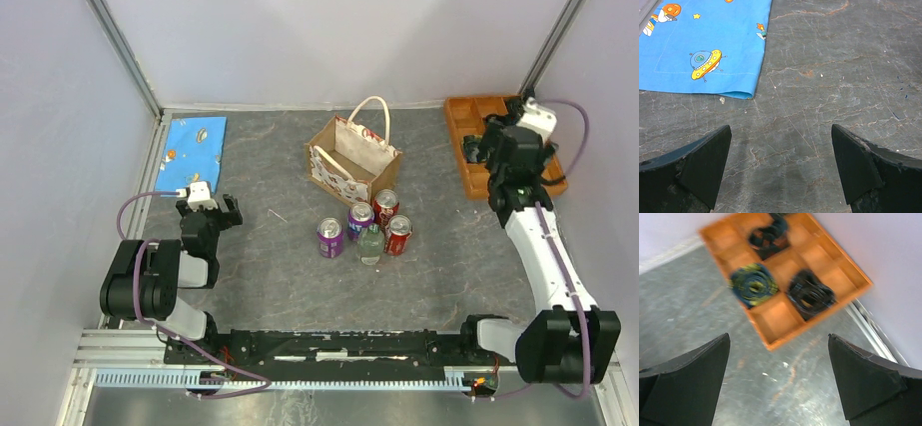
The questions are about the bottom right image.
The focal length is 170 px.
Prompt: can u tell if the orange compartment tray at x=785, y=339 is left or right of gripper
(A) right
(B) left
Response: (A) right

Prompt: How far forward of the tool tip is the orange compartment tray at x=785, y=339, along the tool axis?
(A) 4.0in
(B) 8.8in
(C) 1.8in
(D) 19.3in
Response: (A) 4.0in

